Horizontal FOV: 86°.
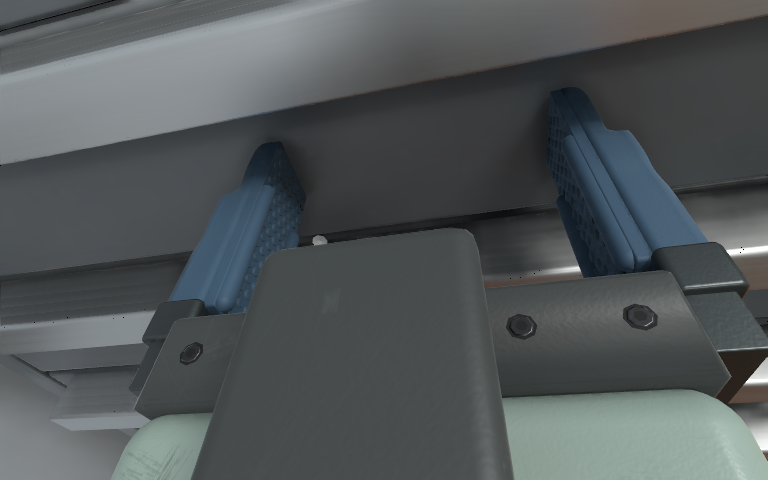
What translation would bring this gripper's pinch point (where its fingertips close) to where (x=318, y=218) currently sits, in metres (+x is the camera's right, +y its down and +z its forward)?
(-0.040, 0.024, 0.030)

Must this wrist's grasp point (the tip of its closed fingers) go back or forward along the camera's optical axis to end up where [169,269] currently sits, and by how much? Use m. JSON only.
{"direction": "forward", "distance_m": 0.055}

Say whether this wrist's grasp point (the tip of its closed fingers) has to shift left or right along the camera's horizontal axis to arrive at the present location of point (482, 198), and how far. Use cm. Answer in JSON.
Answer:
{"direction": "right", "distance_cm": 3.0}

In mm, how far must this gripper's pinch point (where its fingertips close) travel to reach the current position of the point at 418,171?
11

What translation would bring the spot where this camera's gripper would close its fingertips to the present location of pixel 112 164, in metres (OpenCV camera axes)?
(-0.122, 0.003, 0.013)

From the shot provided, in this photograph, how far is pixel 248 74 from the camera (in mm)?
103

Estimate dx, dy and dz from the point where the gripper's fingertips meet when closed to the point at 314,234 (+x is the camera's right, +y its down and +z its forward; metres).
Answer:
(-0.044, 0.031, 0.038)

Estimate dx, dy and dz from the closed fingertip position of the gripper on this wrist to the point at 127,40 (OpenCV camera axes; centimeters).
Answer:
(-7.5, -1.6, -5.2)

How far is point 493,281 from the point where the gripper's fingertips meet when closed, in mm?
60

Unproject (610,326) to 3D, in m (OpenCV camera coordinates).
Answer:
(0.035, 0.013, 0.064)

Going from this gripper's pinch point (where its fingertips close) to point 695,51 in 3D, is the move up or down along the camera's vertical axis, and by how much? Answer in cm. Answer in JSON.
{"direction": "up", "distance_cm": 2.4}

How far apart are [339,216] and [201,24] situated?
9.7 centimetres

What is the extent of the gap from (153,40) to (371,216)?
0.104 m

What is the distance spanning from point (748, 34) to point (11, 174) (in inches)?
10.73

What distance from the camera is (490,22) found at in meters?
0.092

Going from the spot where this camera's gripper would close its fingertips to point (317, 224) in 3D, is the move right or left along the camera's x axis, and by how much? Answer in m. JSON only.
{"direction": "left", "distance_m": 0.041}

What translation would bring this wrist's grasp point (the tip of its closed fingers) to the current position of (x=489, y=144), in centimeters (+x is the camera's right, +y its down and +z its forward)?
(2.8, -0.2, -0.1)

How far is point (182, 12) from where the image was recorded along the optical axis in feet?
0.364

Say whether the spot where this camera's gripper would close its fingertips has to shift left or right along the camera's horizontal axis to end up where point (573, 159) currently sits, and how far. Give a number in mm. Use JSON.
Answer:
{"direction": "right", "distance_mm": 40}

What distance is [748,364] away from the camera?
2.74 inches
